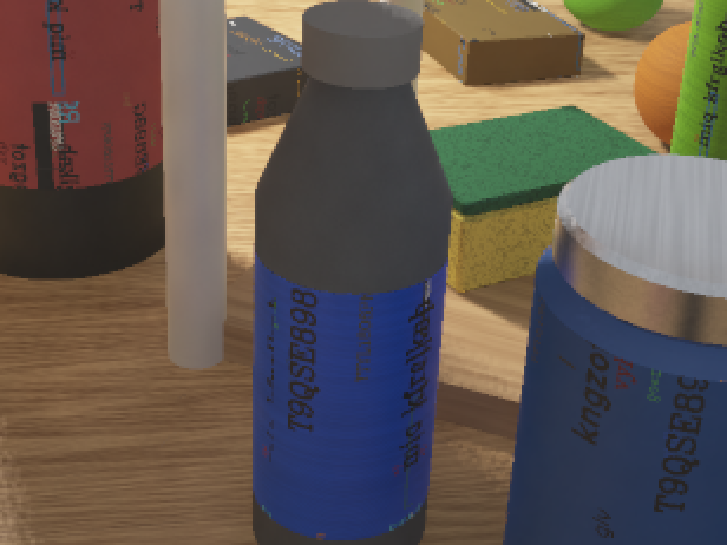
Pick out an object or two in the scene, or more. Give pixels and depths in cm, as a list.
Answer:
- box (499, 38): 69.2 cm

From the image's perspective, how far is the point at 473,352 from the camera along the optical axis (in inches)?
16.85

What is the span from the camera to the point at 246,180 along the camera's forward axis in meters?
0.577

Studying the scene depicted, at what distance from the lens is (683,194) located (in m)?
0.273

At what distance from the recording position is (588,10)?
0.780 metres

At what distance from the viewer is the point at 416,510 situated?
1.166ft

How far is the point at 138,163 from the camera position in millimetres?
484
